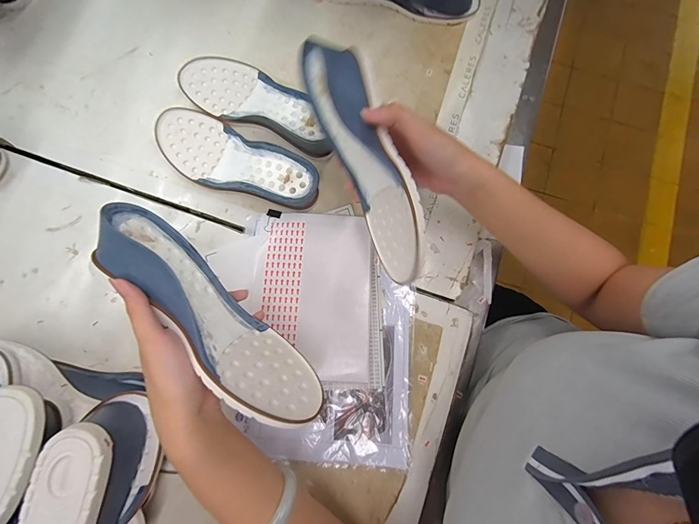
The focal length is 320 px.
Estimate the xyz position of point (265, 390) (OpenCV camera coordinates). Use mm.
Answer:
(-71, 108, 272)

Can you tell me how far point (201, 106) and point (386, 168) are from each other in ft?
1.042

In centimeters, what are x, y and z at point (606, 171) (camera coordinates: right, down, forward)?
(101.0, -35.5, 126.7)

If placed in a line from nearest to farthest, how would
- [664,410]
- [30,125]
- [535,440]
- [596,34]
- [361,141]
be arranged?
1. [664,410]
2. [535,440]
3. [361,141]
4. [30,125]
5. [596,34]

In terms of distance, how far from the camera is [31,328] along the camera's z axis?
410mm

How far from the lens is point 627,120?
1.334 m

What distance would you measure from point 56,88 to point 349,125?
477 mm

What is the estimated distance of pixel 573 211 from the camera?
4.303 feet

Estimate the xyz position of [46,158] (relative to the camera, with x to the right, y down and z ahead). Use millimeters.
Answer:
(-424, -144, 452)

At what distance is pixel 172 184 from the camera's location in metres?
0.452

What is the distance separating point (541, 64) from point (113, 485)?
29.29 inches

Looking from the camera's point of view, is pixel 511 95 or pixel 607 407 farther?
pixel 511 95

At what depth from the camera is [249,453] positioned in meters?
0.277

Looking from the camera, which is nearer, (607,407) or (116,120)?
(607,407)

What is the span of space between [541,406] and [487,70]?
46.2 centimetres

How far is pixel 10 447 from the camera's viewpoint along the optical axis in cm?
25.9

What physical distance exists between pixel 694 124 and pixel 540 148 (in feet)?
2.127

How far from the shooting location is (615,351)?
0.746ft

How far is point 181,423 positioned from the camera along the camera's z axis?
0.244 metres

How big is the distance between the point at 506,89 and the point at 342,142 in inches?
12.13

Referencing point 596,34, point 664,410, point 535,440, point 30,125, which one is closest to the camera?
point 664,410

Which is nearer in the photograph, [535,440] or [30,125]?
[535,440]

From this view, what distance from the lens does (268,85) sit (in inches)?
18.11
